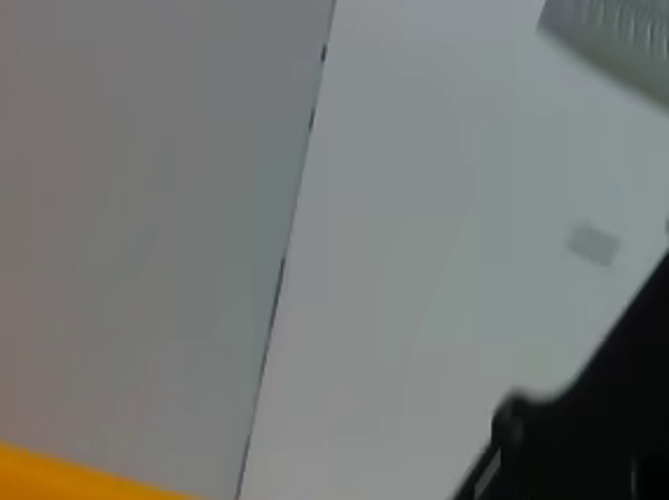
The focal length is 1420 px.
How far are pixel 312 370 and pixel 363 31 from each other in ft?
0.731

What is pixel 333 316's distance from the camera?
0.932 m

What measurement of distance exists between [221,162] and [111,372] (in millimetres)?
143

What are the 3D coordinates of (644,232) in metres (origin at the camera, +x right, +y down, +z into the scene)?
(0.191, -0.011, 0.867)

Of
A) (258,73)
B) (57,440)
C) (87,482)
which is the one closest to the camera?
(87,482)

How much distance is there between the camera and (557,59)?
88.2 centimetres

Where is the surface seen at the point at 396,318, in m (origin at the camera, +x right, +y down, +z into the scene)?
(0.040, 0.045, 0.919)

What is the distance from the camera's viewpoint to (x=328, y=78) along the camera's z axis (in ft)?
3.056

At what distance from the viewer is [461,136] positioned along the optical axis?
2.965 ft

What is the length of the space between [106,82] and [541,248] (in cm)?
31.0

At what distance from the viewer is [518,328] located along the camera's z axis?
2.932 feet

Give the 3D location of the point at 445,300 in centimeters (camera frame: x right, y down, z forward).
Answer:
(7.1, 3.2, 90.9)

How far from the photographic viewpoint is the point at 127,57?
0.717 metres

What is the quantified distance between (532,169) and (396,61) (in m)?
0.112

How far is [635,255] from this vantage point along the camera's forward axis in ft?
2.854

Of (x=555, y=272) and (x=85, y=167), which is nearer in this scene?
(x=85, y=167)

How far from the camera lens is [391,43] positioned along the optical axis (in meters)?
0.917

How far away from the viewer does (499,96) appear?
0.895 m

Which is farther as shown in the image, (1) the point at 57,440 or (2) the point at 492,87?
(2) the point at 492,87

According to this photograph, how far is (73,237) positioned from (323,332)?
26.3 centimetres

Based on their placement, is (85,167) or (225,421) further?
(225,421)

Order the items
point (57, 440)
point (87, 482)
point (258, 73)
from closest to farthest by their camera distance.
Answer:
point (87, 482)
point (57, 440)
point (258, 73)

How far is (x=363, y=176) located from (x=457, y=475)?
7.98 inches
